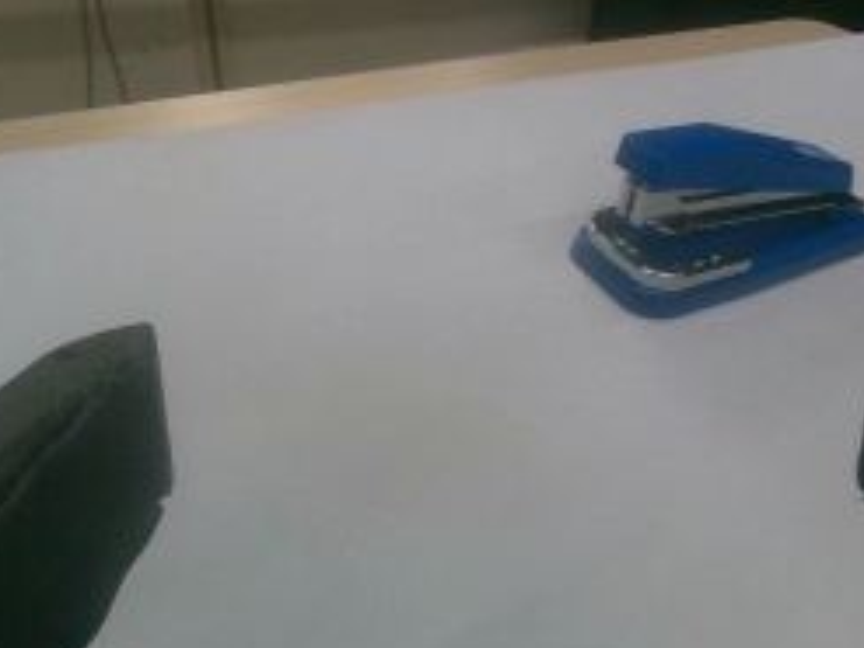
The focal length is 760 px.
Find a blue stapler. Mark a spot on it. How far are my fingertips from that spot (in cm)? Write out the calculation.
Where the fingertips would meet: pixel (502, 355), depth ≈ 11.4 cm
Blue stapler: pixel (739, 211), depth ≈ 29.6 cm
Forward = object depth - fingertip depth = 29.6 - 11.4 = 18.2 cm
Right of the fingertips ≈ 10.8 cm
Down from the fingertips ≈ -4.4 cm
Distance = sqrt(forward^2 + right^2 + down^2) = sqrt(18.2^2 + 10.8^2 + (-4.4)^2) = 21.6 cm
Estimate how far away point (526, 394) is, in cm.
24.7
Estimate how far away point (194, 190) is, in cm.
34.2
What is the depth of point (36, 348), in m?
0.254
